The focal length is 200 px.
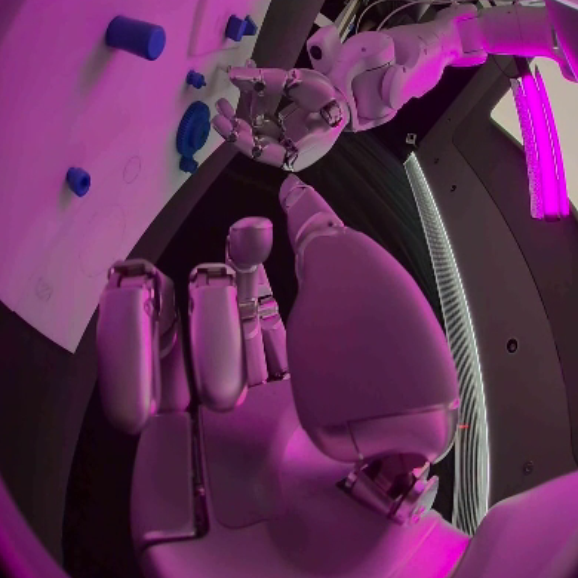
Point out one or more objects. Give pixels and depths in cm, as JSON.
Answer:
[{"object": "round blue wheel", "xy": [191, 132], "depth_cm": 19.8}]

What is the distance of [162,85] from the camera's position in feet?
0.399

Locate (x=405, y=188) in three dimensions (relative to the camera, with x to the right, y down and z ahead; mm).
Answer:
(1415, -950, 2031)

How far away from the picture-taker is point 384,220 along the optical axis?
1414 millimetres

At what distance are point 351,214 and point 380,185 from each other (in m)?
0.702

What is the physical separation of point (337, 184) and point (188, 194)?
3.589 ft

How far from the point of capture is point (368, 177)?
1518 mm

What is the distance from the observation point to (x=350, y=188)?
1.281 metres

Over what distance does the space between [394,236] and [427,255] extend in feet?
2.138

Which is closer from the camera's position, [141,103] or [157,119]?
[141,103]

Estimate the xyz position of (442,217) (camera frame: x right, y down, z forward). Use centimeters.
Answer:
(166.5, -58.7, 170.4)

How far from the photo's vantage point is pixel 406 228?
1621 mm

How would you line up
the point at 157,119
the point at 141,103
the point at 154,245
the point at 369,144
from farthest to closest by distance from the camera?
the point at 369,144
the point at 154,245
the point at 157,119
the point at 141,103

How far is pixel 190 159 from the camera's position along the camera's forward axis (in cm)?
22.8

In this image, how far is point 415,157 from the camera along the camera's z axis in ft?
7.273

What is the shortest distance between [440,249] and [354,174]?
1145mm

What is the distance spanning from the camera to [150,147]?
156 mm

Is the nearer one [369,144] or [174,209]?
[174,209]
